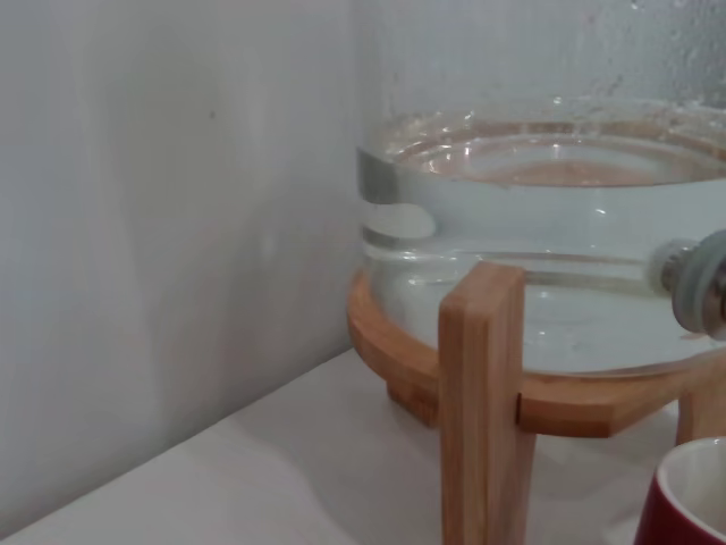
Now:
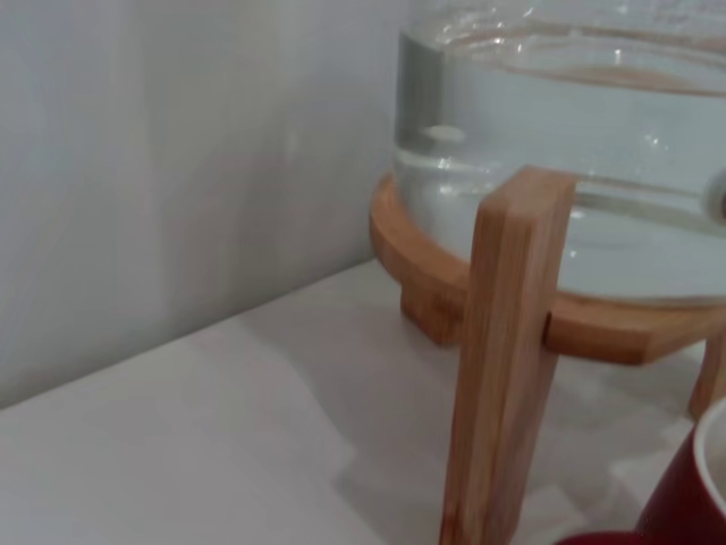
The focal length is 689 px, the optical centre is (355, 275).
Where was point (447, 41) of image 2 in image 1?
[399, 152]
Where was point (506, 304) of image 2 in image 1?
[475, 393]
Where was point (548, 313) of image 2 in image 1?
[518, 395]
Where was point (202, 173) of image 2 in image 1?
[184, 281]
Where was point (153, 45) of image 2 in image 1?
[131, 172]
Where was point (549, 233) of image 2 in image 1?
[507, 323]
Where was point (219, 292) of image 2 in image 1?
[208, 393]
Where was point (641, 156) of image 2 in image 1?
[583, 243]
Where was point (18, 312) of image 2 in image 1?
[14, 436]
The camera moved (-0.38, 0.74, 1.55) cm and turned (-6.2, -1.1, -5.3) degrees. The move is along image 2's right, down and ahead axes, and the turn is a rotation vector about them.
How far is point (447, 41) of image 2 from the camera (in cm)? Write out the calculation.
Match in image 1: (399, 152)
Lens distortion: small
Corrected for the turn = (399, 152) rotated by (6.2, 1.1, 5.3) degrees = (429, 78)
Shift in y = 78 - 41 = 37 px
Pixels from centre = 78 - 275 = -197 px
Depth = (focal length * move down - pixels from centre * move ahead) / shift = (689 * 0.74 - (-197) * 1.55) / 37 = (509.86 - (-305.35)) / 37 = 815.21 / 37 = 22.0 cm
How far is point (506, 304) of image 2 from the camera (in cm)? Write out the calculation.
Match in image 1: (475, 393)
Lens distortion: small
Corrected for the turn = (475, 393) rotated by (6.2, 1.1, 5.3) degrees = (479, 329)
Shift in x = 479 - 506 = -27 px
Pixels from centre = 479 - 355 = 124 px
Depth = (focal length * move right - pixels from centre * move ahead) / shift = (689 * (-0.38) - 124 * 1.55) / (-27) = (-261.82 - 192.2) / (-27) = -454.02 / (-27) = 16.8 cm
